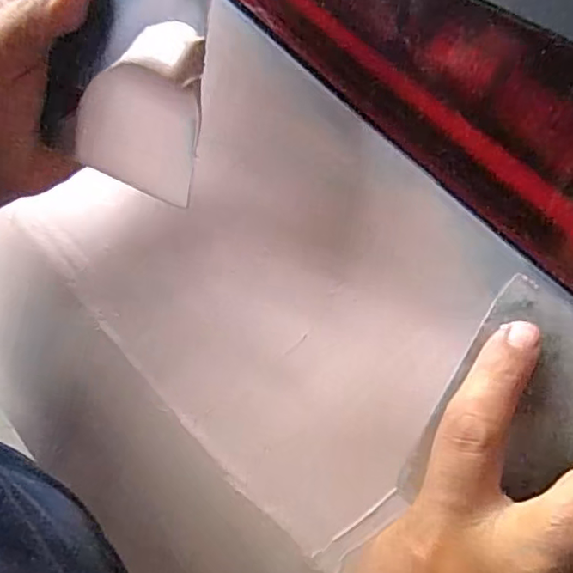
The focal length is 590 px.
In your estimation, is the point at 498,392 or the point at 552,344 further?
the point at 552,344

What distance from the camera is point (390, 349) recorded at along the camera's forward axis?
30.0 centimetres

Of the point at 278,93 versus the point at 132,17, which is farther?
the point at 278,93

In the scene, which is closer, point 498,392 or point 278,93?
point 498,392

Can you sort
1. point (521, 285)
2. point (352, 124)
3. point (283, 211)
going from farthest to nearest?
point (283, 211) > point (352, 124) > point (521, 285)

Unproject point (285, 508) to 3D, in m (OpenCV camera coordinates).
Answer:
(-0.001, 0.117, 0.312)

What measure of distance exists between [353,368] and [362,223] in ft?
0.246

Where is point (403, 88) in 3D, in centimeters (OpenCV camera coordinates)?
(5.0, -8.6, 25.8)

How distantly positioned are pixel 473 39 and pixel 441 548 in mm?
192

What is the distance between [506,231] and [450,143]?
4.5 centimetres

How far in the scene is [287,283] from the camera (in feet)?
1.054

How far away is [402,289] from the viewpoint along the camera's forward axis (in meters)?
0.292

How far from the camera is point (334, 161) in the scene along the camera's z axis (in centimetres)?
29.2

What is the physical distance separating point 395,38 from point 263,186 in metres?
0.105

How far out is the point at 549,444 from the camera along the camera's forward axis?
0.784ft

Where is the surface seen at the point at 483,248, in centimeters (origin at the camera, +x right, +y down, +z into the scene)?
(8.7, -1.7, 26.6)

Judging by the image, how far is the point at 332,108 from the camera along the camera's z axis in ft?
0.927

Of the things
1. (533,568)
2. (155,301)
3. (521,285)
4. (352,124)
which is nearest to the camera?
(533,568)

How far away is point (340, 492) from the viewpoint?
0.306 metres

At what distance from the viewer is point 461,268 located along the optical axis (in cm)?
27.4

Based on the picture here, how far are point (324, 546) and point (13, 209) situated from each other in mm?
301

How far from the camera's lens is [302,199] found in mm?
310

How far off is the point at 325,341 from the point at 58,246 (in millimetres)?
194
